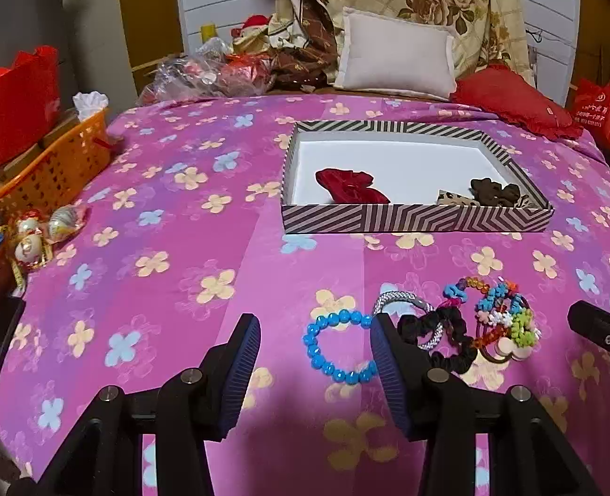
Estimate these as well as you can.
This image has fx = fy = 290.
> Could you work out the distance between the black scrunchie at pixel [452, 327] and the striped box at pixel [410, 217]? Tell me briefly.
12.1 centimetres
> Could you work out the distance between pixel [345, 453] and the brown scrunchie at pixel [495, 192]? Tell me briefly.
31.3 centimetres
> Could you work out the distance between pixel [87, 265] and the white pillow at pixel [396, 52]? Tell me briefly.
99.2 centimetres
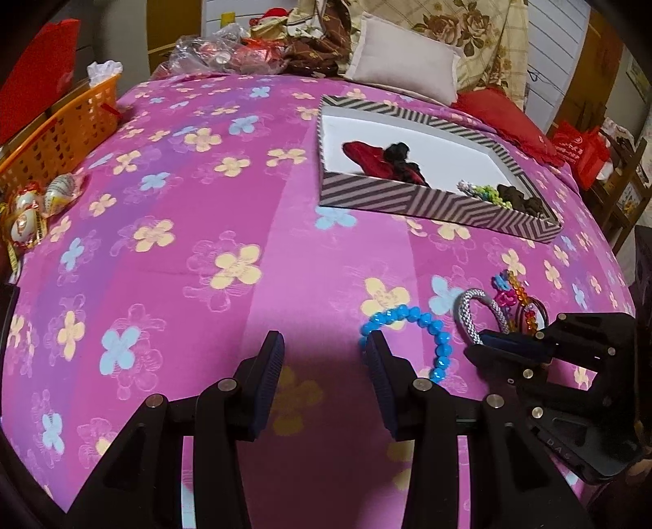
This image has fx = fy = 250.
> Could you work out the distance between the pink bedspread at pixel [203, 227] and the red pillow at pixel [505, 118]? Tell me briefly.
84.8 centimetres
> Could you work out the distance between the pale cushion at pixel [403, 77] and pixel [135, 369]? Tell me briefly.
94.7 centimetres
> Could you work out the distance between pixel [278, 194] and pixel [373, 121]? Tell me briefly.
23.7 centimetres
